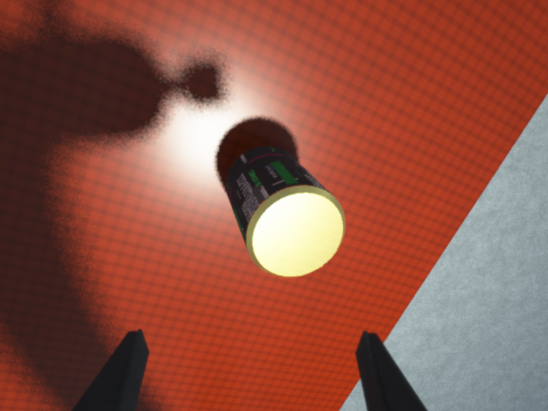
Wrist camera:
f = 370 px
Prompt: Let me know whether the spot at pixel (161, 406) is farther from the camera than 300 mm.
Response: Yes

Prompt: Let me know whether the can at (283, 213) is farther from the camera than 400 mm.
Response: No

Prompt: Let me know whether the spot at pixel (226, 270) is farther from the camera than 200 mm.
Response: Yes

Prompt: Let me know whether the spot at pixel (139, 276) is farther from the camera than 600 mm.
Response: No

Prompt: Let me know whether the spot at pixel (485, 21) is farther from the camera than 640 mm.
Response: No

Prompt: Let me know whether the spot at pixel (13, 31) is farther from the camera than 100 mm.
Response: Yes

